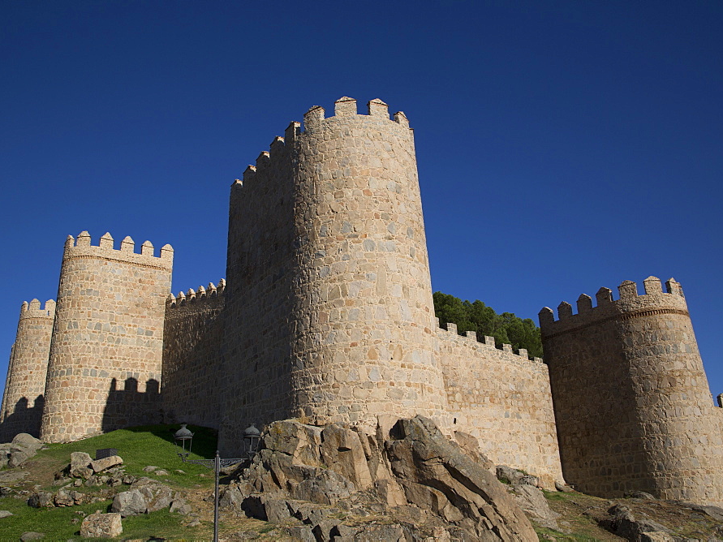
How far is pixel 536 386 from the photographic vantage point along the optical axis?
2463cm

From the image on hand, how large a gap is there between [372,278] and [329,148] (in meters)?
3.71

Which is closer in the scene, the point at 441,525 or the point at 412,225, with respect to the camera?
the point at 441,525

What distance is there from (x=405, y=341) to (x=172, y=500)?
589cm

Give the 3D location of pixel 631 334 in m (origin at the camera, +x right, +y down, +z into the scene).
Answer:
(10.00, 2.35, 23.71)

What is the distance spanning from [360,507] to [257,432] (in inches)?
95.1

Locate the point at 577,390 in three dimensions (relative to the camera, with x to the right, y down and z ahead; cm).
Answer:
(839, 465, 2492)

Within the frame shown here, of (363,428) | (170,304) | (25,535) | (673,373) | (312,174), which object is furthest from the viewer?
(170,304)

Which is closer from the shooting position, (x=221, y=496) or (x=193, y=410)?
(x=221, y=496)

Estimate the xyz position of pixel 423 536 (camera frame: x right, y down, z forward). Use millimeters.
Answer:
(1066, 4593, 11096)

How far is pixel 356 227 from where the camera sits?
594 inches

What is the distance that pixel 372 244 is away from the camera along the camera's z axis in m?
14.9

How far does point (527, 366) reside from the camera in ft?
80.8

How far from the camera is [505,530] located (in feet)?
38.8

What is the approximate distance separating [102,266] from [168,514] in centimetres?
1606

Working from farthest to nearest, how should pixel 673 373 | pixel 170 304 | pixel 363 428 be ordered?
pixel 170 304
pixel 673 373
pixel 363 428

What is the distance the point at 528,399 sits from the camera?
78.6ft

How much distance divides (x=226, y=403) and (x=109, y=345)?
9.62 metres

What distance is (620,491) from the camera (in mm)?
22512

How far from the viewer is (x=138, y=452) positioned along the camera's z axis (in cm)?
1775

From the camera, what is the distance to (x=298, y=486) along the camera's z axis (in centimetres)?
1241

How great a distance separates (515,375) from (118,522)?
51.8 feet

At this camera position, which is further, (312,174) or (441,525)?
(312,174)
